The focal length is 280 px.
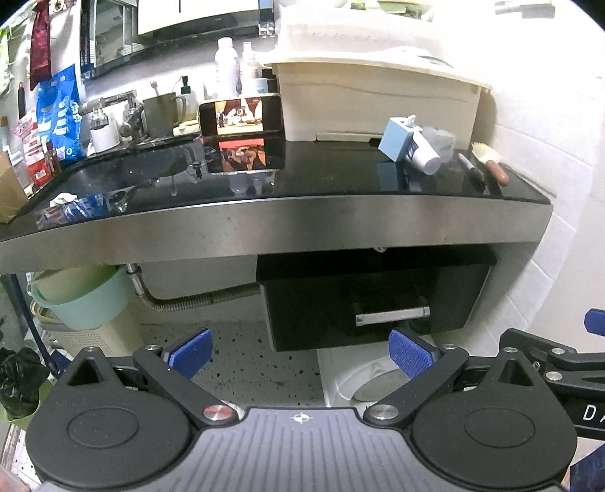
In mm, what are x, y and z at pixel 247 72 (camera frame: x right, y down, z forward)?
(-136, -468, 560)

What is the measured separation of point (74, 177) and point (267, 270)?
586 mm

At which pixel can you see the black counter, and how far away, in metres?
(264,181), 0.319 metres

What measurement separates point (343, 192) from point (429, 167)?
0.138 meters

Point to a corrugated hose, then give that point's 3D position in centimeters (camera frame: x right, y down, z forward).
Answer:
(197, 300), at (-30.0, 10.2, 75.5)

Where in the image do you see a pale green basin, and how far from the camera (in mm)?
[83,298], 541 mm

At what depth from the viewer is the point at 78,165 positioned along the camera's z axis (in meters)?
0.573

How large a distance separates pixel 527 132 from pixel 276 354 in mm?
1017

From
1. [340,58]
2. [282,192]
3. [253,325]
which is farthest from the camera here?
[253,325]

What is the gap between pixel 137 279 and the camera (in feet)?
2.085

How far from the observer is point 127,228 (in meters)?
0.289

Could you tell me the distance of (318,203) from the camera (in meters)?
0.295

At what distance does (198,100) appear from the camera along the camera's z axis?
24.25 inches

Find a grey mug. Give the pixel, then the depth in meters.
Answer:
(161,113), 0.580 meters

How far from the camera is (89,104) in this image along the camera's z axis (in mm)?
395

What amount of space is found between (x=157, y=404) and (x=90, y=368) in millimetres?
37

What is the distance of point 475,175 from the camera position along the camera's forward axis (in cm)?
34.0

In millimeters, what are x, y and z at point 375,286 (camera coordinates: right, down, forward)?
(126, 38, 479)

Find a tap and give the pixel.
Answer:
(104,102)

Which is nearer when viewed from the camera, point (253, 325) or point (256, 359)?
point (256, 359)

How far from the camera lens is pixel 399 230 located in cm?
32.5

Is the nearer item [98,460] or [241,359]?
[98,460]
